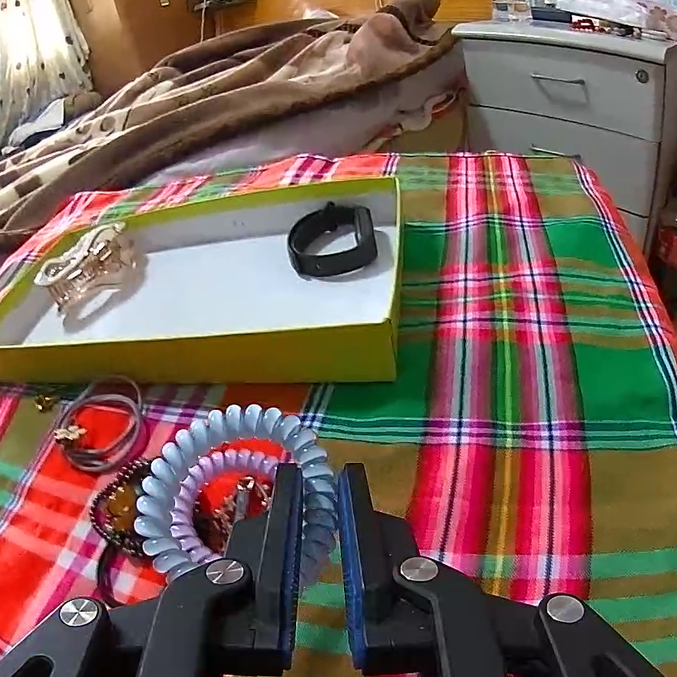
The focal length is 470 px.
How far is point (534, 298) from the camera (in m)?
0.22
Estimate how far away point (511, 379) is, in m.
0.19
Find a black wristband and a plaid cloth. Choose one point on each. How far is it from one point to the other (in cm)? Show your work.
Black wristband: pixel (333, 217), depth ≈ 30.5 cm
Plaid cloth: pixel (542, 446), depth ≈ 16.5 cm
Gap in the image plane ≈ 14.8 cm
Depth gap = 30.5 - 16.5 = 14.0 cm
Total distance = √(gap in the image plane² + depth gap²) = √(14.8² + 14.0²) = 20.4 cm
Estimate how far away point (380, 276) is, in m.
0.26
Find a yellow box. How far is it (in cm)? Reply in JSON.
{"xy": [218, 304], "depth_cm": 27.6}
